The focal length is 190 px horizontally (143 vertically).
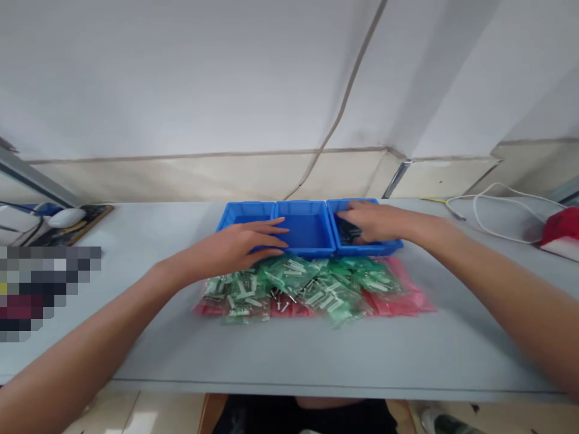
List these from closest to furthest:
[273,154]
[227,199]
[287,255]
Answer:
[287,255] < [273,154] < [227,199]

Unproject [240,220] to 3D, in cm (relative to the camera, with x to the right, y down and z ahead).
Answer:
(-11.1, 0.9, 42.0)

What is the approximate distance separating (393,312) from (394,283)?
0.046 meters

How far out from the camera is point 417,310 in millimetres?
253

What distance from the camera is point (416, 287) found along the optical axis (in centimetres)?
27.9

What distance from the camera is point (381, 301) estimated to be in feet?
0.802

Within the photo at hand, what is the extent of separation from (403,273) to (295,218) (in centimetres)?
22.2

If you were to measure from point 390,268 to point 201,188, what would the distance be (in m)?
0.500

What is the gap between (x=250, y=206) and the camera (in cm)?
38.9

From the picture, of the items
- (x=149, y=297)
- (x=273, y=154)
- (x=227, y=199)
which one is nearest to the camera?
(x=149, y=297)

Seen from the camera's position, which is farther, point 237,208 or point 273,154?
point 273,154

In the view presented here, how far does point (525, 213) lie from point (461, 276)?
0.362 metres

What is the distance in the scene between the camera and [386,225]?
0.817 feet

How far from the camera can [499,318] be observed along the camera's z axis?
0.687 feet

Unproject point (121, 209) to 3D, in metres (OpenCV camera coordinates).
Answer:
(-0.402, -0.025, 0.440)

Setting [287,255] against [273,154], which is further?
[273,154]

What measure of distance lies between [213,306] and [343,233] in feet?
0.862

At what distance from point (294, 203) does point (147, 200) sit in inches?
17.69

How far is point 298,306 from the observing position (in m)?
0.254

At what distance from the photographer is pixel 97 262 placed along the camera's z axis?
341mm

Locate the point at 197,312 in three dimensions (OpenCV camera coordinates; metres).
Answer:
(-0.126, 0.173, 0.257)

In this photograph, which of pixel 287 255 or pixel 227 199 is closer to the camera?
pixel 287 255

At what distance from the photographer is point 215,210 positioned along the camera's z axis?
0.464 m
